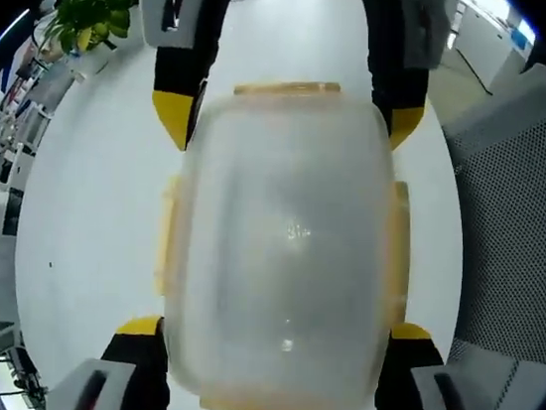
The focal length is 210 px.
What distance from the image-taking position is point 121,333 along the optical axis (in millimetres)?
63

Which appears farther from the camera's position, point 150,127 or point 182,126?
point 150,127

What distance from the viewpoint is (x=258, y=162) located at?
5.91 inches

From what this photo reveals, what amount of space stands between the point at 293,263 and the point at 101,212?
26.3cm

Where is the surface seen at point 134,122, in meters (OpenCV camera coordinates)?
(-0.208, -0.129, 0.250)

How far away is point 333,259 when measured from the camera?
12.4cm

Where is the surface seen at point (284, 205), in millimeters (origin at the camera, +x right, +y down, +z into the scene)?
(7, 1, 139)

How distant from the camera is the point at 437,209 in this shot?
145 mm

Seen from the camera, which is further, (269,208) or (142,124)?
(142,124)

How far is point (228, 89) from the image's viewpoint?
0.224m

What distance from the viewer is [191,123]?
101 mm

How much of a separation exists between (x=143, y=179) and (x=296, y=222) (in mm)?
187

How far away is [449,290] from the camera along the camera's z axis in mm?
123

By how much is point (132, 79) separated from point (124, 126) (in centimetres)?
15.9

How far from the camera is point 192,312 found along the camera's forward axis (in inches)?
4.83

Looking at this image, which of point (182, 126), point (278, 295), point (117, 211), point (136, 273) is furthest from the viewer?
point (117, 211)

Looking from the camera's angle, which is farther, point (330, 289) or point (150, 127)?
point (150, 127)

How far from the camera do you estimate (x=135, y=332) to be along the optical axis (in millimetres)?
67

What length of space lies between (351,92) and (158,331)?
0.841ft

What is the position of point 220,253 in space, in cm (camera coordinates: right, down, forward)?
(-3.5, 3.2, 13.5)

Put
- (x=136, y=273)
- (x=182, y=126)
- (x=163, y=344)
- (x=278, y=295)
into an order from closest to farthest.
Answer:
(x=163, y=344)
(x=182, y=126)
(x=278, y=295)
(x=136, y=273)

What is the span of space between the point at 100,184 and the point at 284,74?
291 mm

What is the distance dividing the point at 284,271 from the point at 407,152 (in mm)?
156
